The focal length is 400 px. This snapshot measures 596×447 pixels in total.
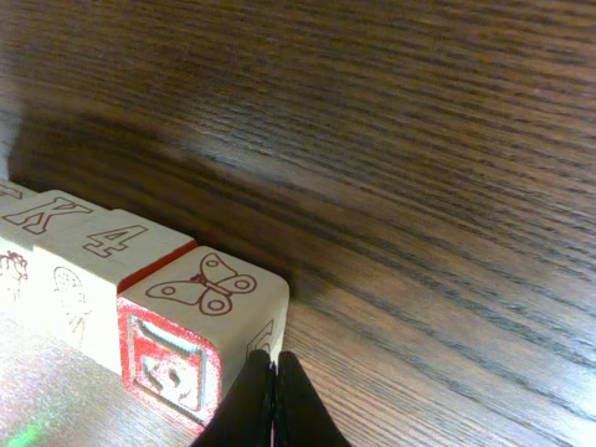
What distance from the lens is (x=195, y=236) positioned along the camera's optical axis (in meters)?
0.116

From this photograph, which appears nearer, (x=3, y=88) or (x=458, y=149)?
(x=458, y=149)

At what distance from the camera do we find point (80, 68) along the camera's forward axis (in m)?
0.112

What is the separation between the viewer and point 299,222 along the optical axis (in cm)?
10.0

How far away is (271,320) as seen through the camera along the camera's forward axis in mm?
98

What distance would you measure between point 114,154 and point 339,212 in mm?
71

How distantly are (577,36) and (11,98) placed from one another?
155 millimetres

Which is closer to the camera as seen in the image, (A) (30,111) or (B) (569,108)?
(B) (569,108)

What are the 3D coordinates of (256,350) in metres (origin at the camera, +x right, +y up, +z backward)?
(-0.009, -0.029, -0.090)

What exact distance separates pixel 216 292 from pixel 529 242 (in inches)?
2.62

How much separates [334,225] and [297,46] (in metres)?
0.041

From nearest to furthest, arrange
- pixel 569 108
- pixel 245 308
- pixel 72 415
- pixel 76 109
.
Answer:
pixel 569 108 → pixel 245 308 → pixel 76 109 → pixel 72 415

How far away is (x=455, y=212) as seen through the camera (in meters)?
0.084

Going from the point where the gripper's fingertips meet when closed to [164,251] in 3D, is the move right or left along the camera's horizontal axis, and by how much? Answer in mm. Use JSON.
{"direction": "left", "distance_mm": 28}

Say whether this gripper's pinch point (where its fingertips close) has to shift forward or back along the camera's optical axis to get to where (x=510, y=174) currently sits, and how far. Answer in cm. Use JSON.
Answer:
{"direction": "back", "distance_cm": 1.7}

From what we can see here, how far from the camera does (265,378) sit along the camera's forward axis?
7.8 centimetres

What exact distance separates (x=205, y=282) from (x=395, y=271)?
0.148 feet

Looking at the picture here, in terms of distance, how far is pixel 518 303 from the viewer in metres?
0.085

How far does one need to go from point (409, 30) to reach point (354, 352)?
0.250ft

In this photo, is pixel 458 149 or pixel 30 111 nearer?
pixel 458 149

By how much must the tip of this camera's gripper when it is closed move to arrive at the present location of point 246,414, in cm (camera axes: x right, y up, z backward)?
(-0.1, 0.4, 3.1)

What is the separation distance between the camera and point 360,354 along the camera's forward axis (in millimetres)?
106

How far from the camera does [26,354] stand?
0.187 meters

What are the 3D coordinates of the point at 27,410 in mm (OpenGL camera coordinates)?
(-148, -103, -210)

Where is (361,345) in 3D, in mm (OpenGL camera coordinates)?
(16, -31, -105)

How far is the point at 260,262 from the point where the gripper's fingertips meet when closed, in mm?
28

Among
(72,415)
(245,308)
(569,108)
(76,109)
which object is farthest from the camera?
(72,415)
